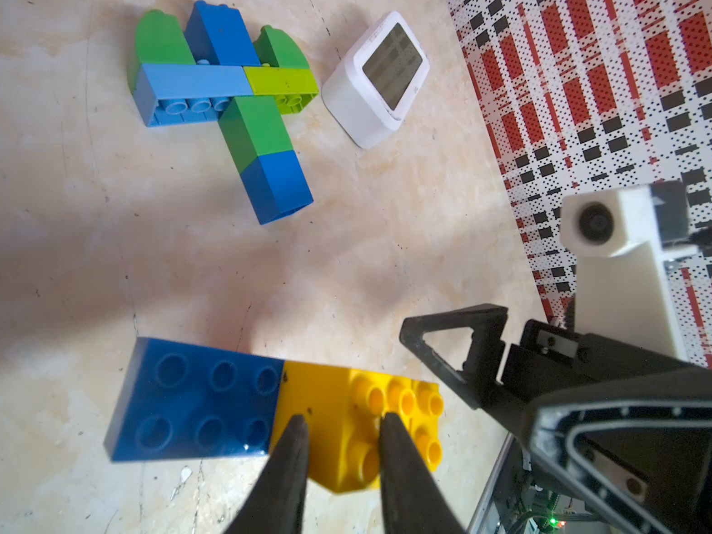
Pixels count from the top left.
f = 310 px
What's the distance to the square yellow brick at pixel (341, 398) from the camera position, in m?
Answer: 0.093 metres.
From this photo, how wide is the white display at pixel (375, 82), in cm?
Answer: 7.5 centimetres.
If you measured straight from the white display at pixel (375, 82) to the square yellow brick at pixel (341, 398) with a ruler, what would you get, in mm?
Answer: 269 millimetres.
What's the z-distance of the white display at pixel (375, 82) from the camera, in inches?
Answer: 11.0 inches.
